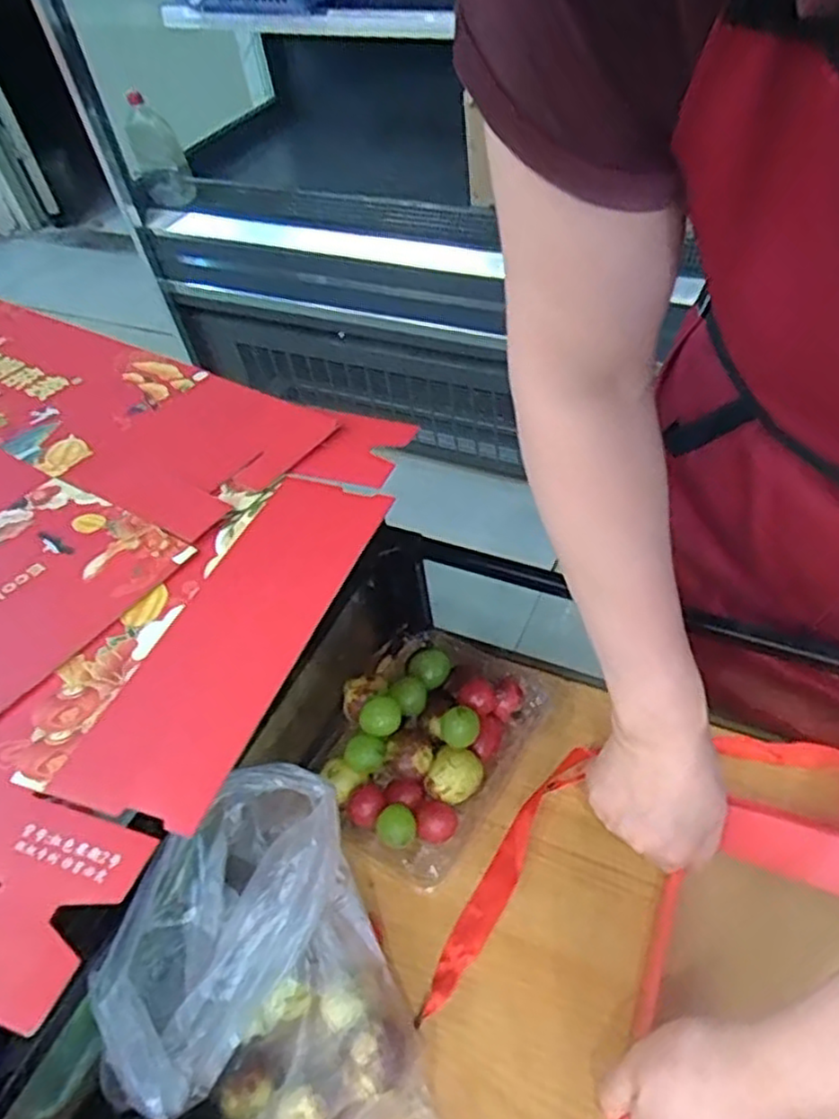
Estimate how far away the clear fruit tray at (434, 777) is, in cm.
56.8
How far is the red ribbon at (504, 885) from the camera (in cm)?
52.2
